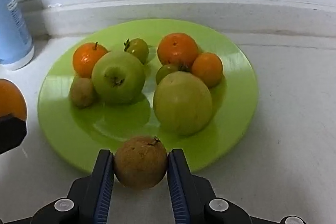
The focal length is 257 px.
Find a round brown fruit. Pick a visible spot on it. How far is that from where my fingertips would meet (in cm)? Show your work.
Where the fingertips would meet: pixel (142, 158), depth ≈ 12.9 cm
Round brown fruit: pixel (140, 162), depth ≈ 11.0 cm
Forward = object depth − fingertip depth = 11.0 − 12.9 = -1.9 cm
Right of the fingertips ≈ -0.1 cm
Down from the fingertips ≈ -0.4 cm
Straight-line distance = √(forward² + right² + down²) = √((-1.9)² + (-0.1)² + (-0.4)²) = 1.9 cm
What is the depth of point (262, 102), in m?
0.238
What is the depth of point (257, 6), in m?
0.295
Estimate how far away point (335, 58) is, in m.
0.267
